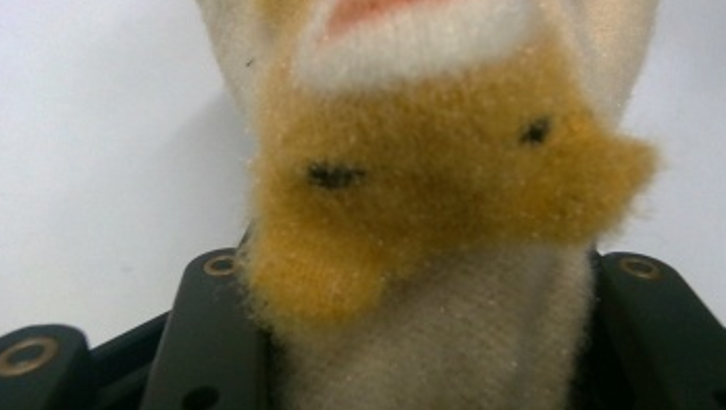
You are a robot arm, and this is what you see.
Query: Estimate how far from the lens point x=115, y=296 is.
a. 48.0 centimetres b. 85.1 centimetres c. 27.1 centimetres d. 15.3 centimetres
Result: d
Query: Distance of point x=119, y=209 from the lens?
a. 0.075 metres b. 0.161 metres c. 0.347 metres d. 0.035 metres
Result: b
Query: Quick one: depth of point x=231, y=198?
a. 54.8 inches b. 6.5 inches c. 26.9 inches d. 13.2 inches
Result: b
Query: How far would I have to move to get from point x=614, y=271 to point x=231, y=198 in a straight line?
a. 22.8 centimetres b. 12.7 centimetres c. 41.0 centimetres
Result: b
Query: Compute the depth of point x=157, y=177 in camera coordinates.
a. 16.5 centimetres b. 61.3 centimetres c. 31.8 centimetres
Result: a
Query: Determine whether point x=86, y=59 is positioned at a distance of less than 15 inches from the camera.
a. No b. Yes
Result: b
